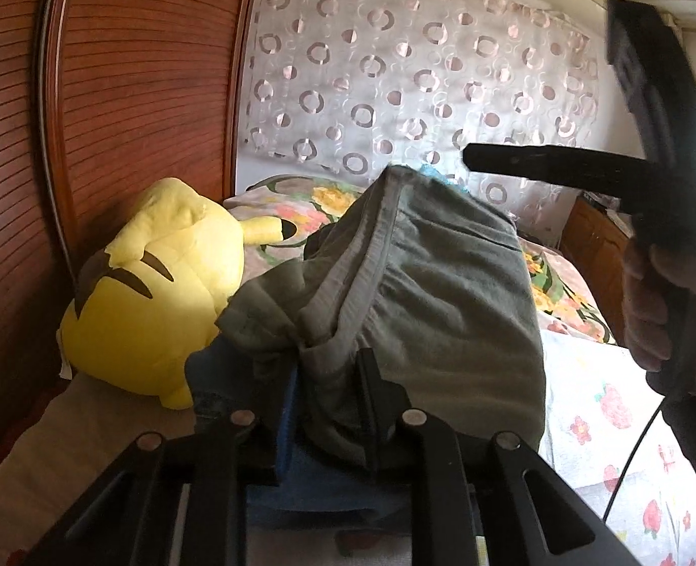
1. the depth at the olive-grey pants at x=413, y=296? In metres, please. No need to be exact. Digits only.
0.15
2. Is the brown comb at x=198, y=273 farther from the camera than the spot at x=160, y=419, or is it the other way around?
not in frame
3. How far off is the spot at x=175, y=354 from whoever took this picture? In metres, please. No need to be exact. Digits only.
0.34
